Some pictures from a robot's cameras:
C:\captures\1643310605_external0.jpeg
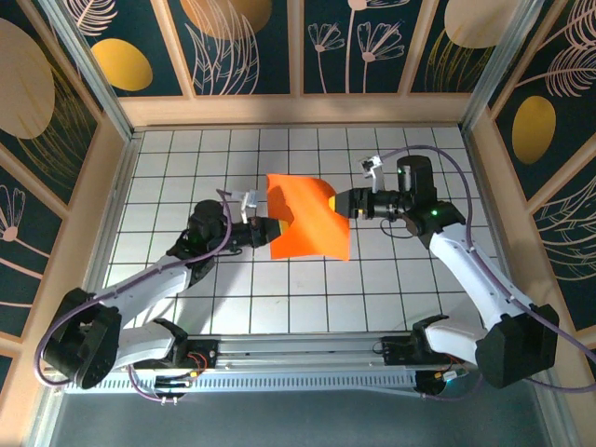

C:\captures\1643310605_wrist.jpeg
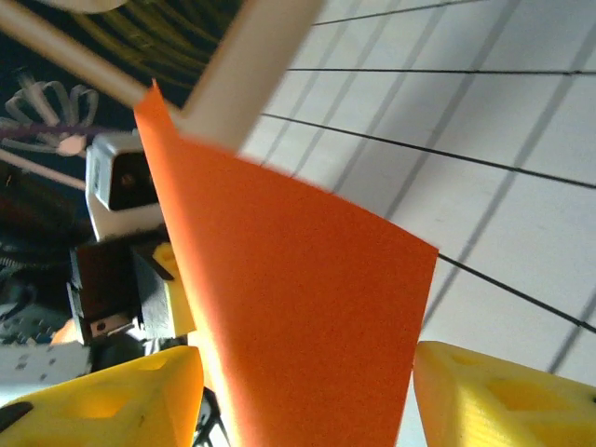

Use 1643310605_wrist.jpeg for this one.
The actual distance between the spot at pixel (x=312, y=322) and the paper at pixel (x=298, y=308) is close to 0.2 inches.
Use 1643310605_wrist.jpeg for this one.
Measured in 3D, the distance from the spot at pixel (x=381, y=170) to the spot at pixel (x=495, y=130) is 5.1 inches.
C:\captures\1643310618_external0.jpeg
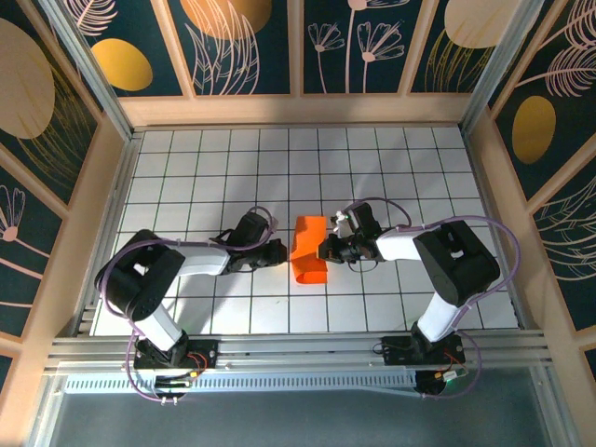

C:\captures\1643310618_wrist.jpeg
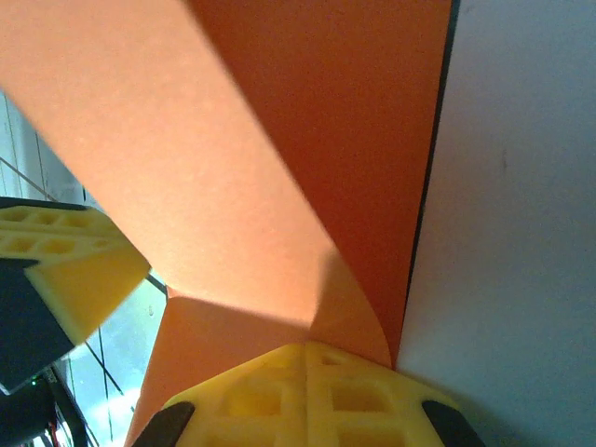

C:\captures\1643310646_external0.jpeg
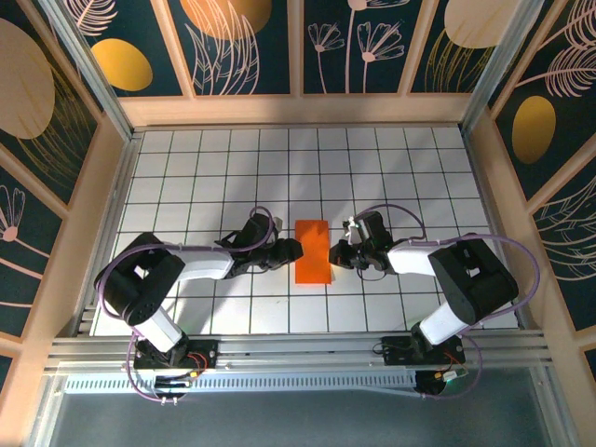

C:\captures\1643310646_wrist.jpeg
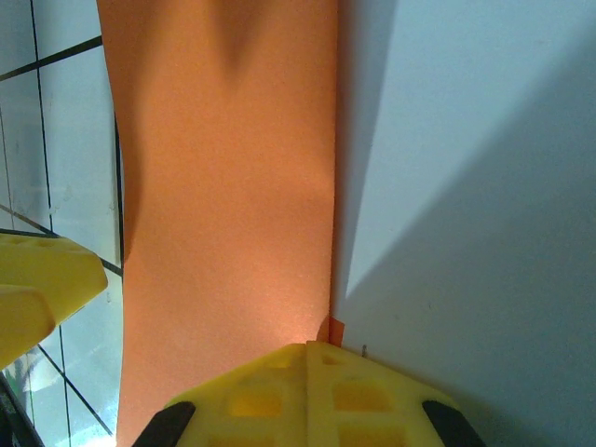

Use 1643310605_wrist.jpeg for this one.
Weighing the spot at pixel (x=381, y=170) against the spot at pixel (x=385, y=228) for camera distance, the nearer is the spot at pixel (x=385, y=228).
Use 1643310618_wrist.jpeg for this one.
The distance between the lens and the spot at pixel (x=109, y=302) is 5.3 inches.
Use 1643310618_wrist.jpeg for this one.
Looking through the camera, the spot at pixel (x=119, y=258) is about 5.4 inches away.
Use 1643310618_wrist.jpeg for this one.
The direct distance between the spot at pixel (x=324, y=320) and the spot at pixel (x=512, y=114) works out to 2.1 inches.
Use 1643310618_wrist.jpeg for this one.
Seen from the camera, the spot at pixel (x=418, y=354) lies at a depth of 2.9 inches.
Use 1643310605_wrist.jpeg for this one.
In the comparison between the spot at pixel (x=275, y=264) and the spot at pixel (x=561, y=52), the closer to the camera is the spot at pixel (x=275, y=264).
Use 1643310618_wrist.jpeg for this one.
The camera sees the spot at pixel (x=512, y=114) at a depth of 2.1 inches.
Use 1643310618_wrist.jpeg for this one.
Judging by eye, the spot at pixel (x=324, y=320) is 3.3 inches from the camera.
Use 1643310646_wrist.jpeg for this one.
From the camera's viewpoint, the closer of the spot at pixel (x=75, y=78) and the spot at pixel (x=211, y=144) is the spot at pixel (x=211, y=144).
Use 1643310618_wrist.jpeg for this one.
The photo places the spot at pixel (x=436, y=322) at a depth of 2.7 inches.
